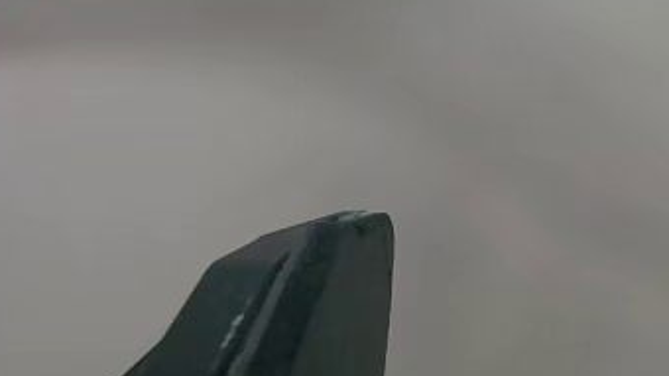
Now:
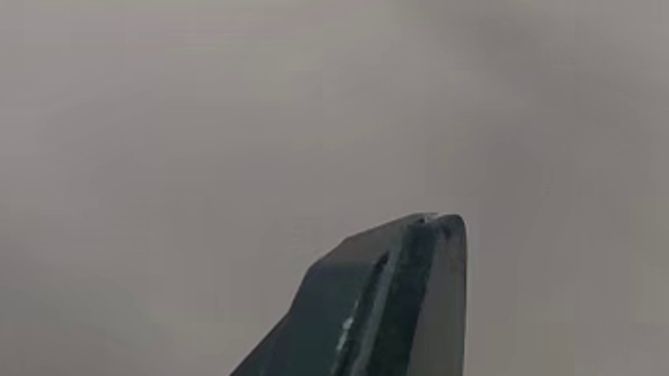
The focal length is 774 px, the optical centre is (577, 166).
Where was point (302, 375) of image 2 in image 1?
on the gripper
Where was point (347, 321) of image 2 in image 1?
on the gripper
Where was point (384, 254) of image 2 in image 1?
on the gripper
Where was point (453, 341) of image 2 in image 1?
on the gripper
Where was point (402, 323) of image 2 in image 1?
on the gripper
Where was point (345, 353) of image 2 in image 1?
on the gripper
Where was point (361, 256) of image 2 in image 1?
on the gripper
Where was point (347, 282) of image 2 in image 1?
on the gripper
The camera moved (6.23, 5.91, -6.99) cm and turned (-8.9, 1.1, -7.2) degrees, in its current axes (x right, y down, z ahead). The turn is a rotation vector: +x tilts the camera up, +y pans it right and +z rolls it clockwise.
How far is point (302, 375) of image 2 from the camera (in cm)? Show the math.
Match in image 1: it moves with the camera, so can't triangulate
Depth ≈ 6.1 cm
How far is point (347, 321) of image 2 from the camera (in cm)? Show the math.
Match in image 1: it moves with the camera, so can't triangulate
Depth ≈ 6.6 cm
